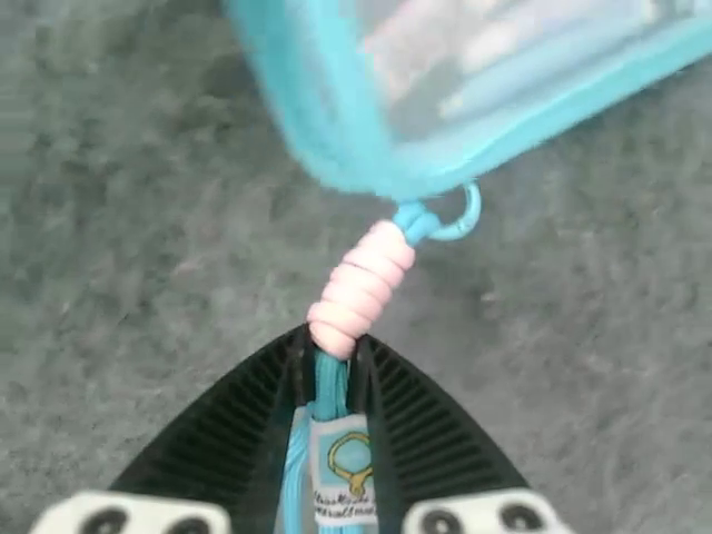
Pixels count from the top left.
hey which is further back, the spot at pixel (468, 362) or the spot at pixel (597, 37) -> the spot at pixel (468, 362)
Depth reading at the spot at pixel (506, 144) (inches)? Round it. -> 7 inches
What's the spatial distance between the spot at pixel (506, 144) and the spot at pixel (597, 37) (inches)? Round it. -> 2 inches
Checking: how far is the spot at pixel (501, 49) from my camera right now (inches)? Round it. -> 7 inches
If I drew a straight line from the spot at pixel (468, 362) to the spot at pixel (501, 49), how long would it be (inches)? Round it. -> 5 inches
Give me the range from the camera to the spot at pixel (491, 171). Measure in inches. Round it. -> 8 inches
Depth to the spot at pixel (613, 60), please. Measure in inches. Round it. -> 7 inches
